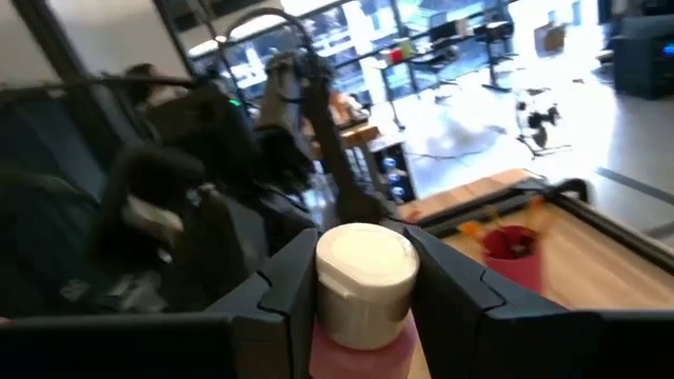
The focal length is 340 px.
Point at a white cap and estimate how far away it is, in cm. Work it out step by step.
Position in the image: (365, 256)
Opposite edges: (317, 254), (417, 269)
Size in pixels = sqrt((417 - 317)^2 + (269 - 254)^2) = 101 px
Real size: about 2.5 cm
Depth = focal length * real size / size in pixels = 340 * 2.5 / 101 = 8.4 cm
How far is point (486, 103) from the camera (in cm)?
411.1
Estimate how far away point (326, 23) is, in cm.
434.3
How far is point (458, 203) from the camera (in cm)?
77.2
